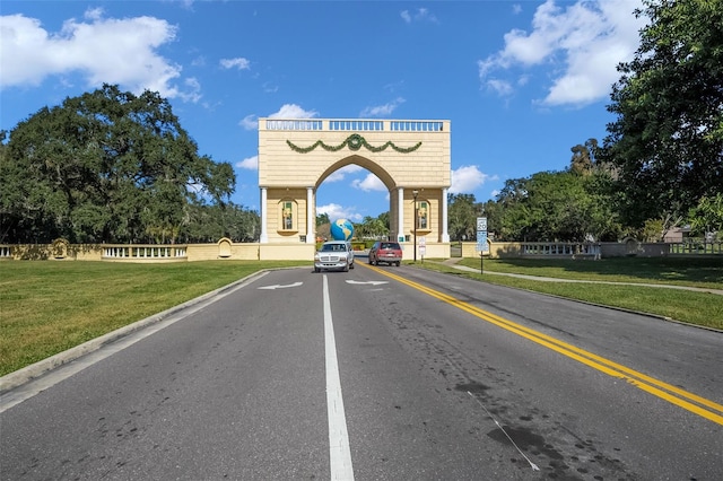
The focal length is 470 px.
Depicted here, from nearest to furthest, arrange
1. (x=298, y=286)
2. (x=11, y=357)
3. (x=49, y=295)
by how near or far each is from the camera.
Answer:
1. (x=11, y=357)
2. (x=49, y=295)
3. (x=298, y=286)

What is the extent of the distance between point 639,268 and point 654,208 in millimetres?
3477

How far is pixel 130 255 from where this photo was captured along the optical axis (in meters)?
41.1

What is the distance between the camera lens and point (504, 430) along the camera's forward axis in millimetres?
4000

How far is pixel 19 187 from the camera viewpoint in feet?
127

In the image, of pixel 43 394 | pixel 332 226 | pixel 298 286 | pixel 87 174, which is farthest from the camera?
pixel 332 226

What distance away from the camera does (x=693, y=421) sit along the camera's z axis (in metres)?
4.21

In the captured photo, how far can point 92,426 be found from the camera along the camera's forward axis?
4230mm

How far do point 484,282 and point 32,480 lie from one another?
1884 cm

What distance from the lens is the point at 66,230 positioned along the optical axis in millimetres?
52250

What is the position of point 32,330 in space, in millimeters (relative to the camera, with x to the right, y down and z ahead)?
(-6023, 1643, 8578)

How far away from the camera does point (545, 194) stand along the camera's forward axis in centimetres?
5416

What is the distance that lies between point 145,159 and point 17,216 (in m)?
13.9

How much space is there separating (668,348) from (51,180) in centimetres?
4776

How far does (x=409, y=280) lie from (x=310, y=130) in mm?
34627

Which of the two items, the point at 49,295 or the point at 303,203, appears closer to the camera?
the point at 49,295

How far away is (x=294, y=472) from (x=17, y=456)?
7.28 feet

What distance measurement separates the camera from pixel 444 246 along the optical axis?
167 feet

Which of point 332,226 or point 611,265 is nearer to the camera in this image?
point 611,265

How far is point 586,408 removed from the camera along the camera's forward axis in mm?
4555

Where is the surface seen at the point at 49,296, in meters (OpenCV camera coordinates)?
(-9.30, 1.66, 13.96)

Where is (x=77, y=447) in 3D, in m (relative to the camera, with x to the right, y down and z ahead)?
(-2.28, 1.67, 3.77)

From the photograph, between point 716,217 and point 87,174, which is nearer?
point 716,217
